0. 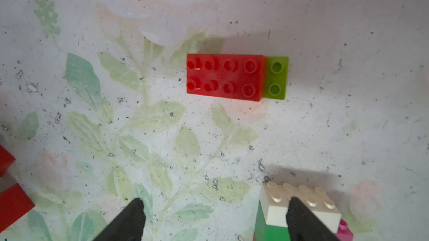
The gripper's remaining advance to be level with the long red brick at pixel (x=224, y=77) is 0.07 metres.
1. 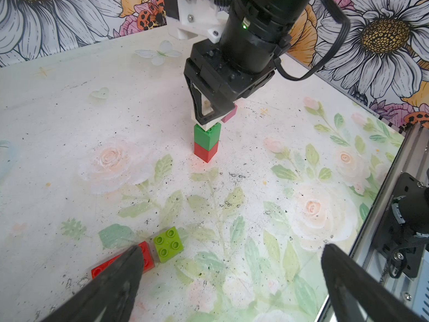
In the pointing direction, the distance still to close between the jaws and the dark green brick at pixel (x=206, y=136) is 0.21 metres.
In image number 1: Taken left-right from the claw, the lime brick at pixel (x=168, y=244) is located 0.09 metres left.
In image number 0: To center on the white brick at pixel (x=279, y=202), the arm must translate right.
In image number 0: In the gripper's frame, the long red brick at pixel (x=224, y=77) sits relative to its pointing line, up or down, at 0.04 metres up.
